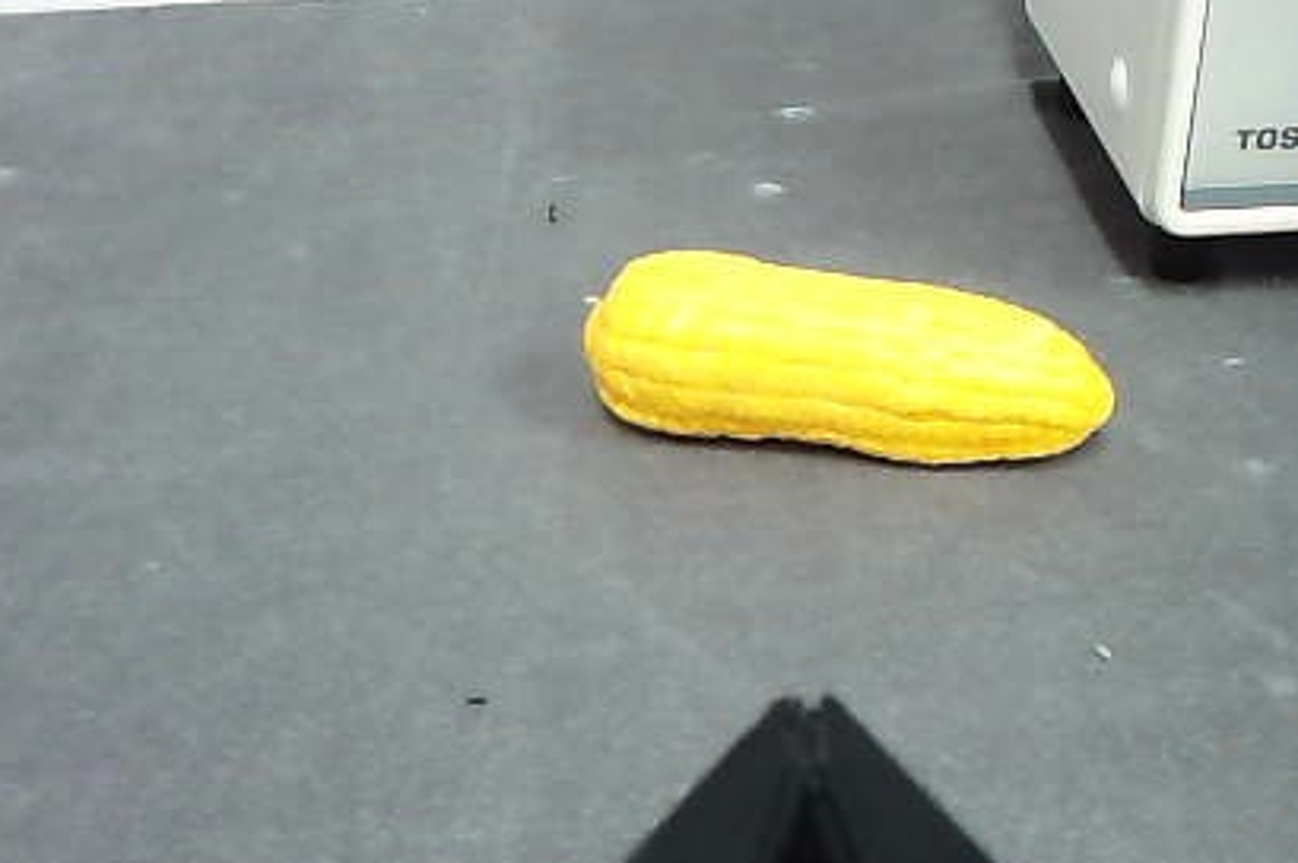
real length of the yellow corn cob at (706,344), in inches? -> Along its longest axis, the yellow corn cob at (706,344) measures 5.3 in.
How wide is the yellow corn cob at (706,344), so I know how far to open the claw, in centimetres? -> From the image, the width of the yellow corn cob at (706,344) is estimated at 4.4 cm.
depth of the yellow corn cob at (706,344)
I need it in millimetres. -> The depth of the yellow corn cob at (706,344) is 355 mm.
